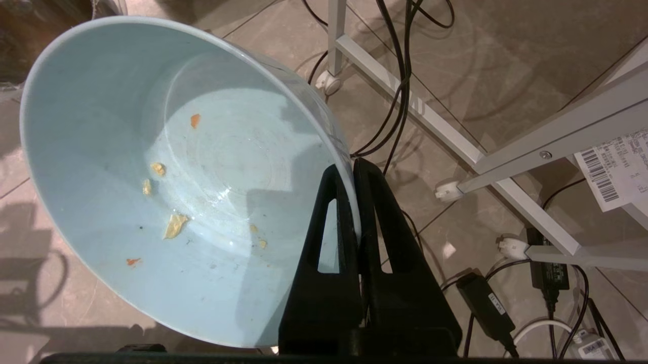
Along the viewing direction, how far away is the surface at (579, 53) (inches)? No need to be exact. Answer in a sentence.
In this image, the depth of the surface at (579, 53) is roughly 28 inches.

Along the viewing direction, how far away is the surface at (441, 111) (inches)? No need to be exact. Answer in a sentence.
In this image, the depth of the surface at (441, 111) is roughly 27 inches.

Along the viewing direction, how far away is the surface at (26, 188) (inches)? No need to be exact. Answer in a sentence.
In this image, the depth of the surface at (26, 188) is roughly 27 inches.

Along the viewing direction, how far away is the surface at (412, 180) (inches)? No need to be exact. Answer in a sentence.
In this image, the depth of the surface at (412, 180) is roughly 26 inches.

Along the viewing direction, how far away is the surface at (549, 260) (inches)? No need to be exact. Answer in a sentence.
In this image, the depth of the surface at (549, 260) is roughly 22 inches.

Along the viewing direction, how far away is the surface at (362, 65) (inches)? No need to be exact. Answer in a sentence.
In this image, the depth of the surface at (362, 65) is roughly 22 inches.

